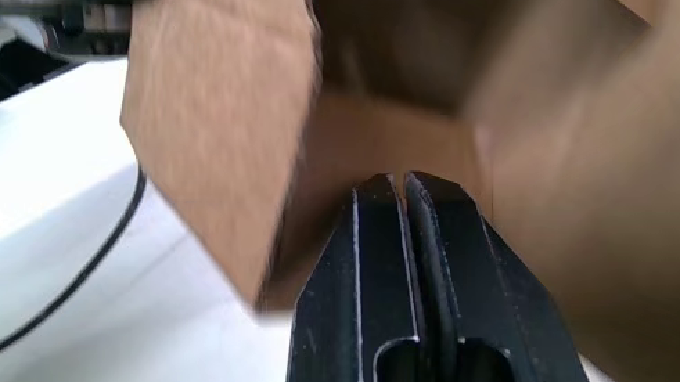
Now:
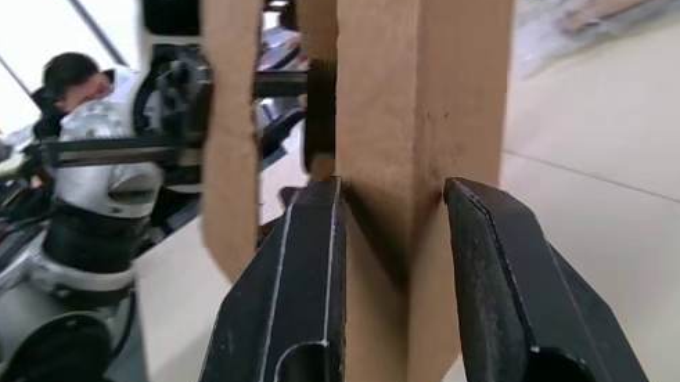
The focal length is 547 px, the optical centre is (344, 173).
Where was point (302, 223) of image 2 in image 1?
on the gripper
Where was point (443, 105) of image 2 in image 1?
moved
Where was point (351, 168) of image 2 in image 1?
moved
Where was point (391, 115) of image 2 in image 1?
moved
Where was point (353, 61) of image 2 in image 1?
moved
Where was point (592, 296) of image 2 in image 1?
on the gripper
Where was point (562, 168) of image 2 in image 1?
hidden
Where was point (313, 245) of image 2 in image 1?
on the gripper
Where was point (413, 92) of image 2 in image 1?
moved
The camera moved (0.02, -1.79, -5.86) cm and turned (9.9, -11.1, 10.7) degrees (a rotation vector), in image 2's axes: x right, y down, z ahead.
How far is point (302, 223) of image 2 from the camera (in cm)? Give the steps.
Same point in image 1: it moves with the camera, so can't triangulate
Depth by eye: about 7.6 cm
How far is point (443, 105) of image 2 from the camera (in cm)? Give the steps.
Same point in image 1: it moved, so can't triangulate
Depth by eye: about 10.0 cm
